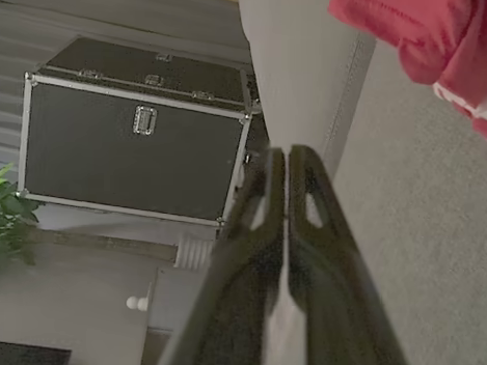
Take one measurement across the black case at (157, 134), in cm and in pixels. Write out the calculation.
Actual size ≈ 115.2 cm
Opposite edges: (24, 113), (244, 148)
Size in pixels = sqrt((244 - 24)^2 + (148 - 113)^2) = 223 px
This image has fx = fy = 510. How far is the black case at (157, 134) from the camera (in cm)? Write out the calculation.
Depth = focal length * actual size / size in pixels = 510 * 115.2 / 223 = 263.5 cm
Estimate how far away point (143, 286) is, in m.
3.485
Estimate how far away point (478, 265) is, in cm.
20.4
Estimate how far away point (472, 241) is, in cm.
21.1
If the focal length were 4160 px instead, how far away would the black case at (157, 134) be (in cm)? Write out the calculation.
Depth = focal length * actual size / size in pixels = 4160 * 115.2 / 223 = 2149.0 cm
